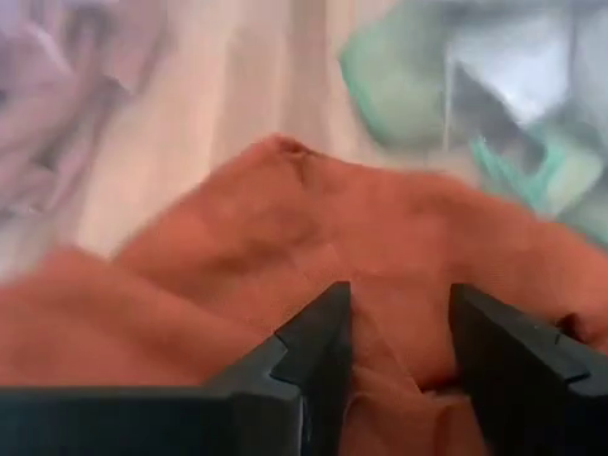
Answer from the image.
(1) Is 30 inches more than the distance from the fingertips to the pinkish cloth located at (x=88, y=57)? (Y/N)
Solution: Y
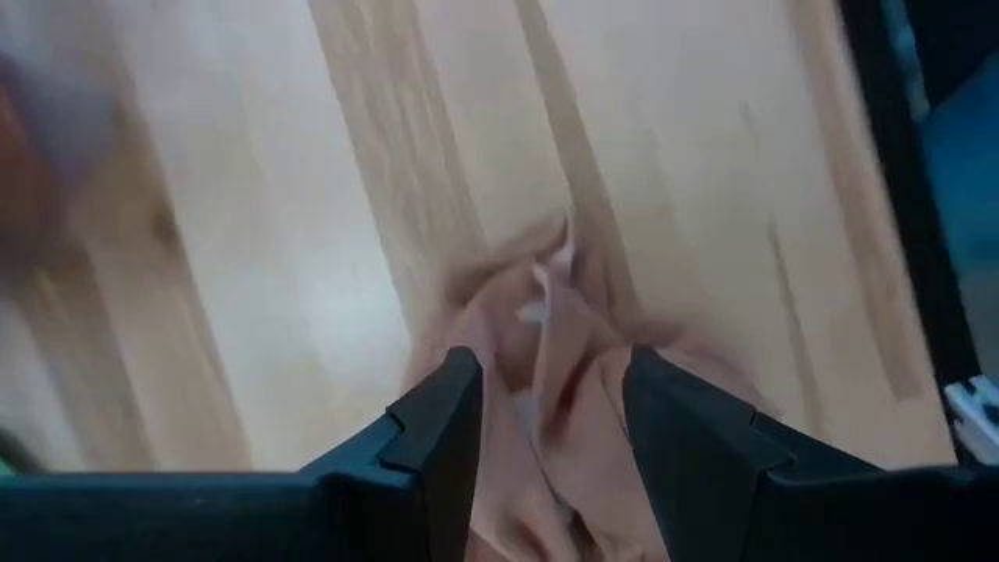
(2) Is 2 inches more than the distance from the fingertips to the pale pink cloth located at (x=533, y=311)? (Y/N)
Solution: N
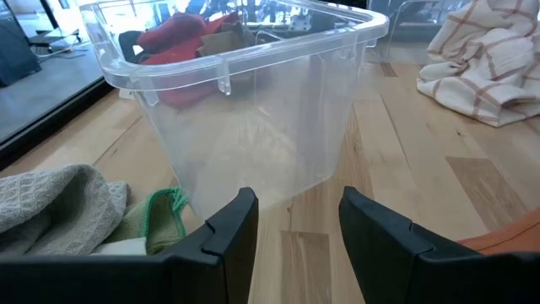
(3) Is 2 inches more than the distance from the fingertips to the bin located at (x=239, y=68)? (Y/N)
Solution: N
